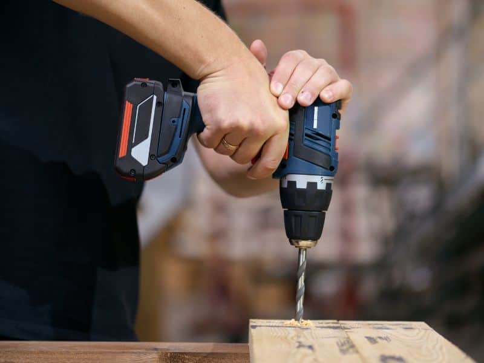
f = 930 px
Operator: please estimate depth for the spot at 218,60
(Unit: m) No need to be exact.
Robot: about 0.79 meters
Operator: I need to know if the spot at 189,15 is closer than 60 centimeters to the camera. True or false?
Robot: false
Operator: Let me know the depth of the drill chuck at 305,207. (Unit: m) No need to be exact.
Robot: about 0.84 meters
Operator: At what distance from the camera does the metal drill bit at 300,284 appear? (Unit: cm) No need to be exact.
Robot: about 85 centimeters
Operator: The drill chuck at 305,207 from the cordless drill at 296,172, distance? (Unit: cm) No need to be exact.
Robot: about 3 centimeters
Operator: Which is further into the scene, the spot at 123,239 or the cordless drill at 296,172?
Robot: the spot at 123,239
